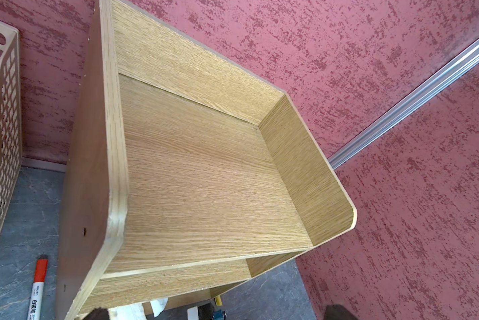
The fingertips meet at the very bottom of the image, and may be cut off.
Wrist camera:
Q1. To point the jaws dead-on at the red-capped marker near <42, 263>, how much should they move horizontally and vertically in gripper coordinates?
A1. 31.4 centimeters to the left; 20.6 centimeters down

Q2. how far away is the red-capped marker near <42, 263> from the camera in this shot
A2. About 40.6 centimeters

